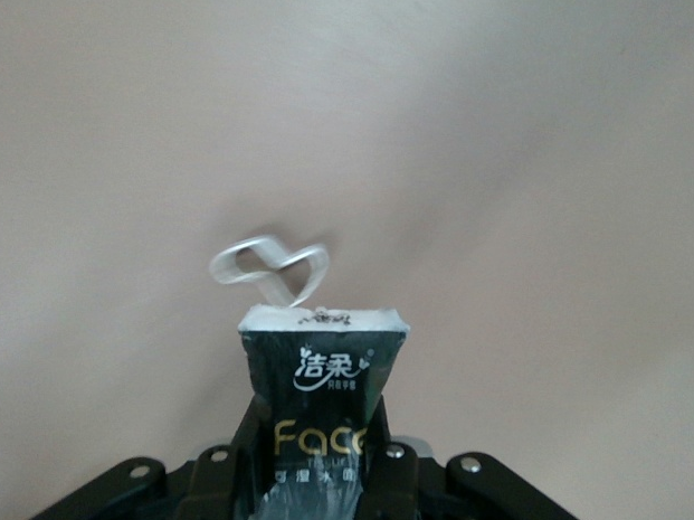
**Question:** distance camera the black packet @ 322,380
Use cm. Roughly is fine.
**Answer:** 12

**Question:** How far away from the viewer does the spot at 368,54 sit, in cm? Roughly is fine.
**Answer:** 25

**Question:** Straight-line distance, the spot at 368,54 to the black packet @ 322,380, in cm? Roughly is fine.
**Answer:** 20

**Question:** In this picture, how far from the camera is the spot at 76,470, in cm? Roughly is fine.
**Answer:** 31

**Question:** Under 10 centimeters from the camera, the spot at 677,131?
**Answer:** no

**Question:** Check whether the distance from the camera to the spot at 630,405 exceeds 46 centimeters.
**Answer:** no

